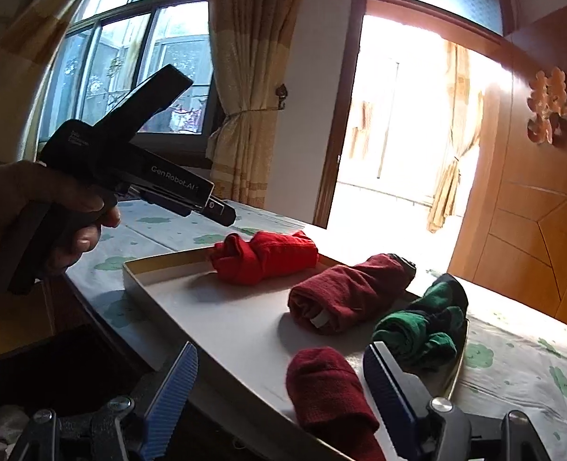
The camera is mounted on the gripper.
Give the depth of the point at (415, 312) relative to the camera. Spell it out.
ten inches

farther from camera: the point at (236, 345) than the point at (272, 195)? (yes/no)
no

The point at (236, 345) to the point at (409, 417), how far? Spell it out.
seven inches

How far away from the viewer does the point at (250, 195) sit? Spell it out.
fifty inches

I want to know how far the point at (492, 398) is from the camera. Spell it out.
seven inches

Depth estimate for the point at (261, 49), please. Spell it out.
forty-four inches

What's the 3D distance the point at (250, 195) to the point at (261, 49)? Spell it out.
twenty-seven inches

